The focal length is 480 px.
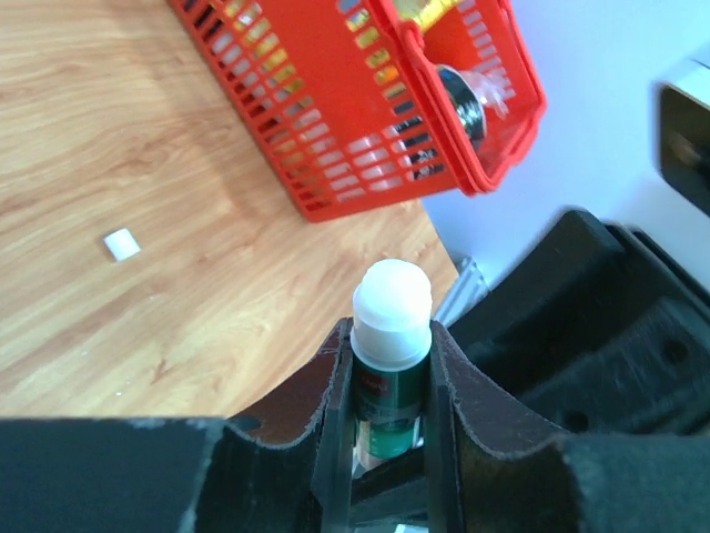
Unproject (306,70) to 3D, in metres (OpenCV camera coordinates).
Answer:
(-0.045, -0.186, 0.461)

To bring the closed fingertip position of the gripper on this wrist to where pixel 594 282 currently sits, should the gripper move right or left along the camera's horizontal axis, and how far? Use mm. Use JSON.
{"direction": "right", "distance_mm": 65}

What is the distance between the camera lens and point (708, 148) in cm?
12.2

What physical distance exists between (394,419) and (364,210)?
410 millimetres

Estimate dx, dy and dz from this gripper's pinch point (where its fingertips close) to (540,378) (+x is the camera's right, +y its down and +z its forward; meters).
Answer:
(0.056, 0.021, 0.018)

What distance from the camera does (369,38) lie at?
40.5 centimetres

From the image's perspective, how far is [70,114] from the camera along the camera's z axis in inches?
16.34

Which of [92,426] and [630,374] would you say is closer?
[92,426]

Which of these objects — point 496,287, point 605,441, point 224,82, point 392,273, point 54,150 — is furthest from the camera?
point 224,82

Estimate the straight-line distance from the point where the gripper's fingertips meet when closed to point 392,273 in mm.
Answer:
48

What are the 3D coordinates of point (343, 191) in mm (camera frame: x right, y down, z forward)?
(-11, -80, 521)

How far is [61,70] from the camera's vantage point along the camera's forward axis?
16.52 inches

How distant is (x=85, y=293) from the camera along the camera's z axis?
0.389m

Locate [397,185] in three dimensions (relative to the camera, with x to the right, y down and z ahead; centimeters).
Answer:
(4.3, -8.0, 47.6)

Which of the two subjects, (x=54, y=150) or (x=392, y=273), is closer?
(x=392, y=273)

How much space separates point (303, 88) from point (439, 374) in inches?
16.89

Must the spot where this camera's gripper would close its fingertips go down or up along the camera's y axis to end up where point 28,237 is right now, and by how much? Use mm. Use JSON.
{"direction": "up", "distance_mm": 40}

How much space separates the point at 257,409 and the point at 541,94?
2.164 feet

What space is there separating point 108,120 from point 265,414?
0.440 meters

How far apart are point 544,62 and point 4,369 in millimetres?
694

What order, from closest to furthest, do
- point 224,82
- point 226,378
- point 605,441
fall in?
point 605,441
point 226,378
point 224,82

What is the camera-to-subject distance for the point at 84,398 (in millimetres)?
369

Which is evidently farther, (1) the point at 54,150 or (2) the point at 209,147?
(2) the point at 209,147

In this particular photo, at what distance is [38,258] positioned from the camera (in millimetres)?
371

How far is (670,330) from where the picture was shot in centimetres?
12.0

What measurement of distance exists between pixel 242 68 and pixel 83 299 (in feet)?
0.910

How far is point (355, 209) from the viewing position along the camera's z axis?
1.735 ft
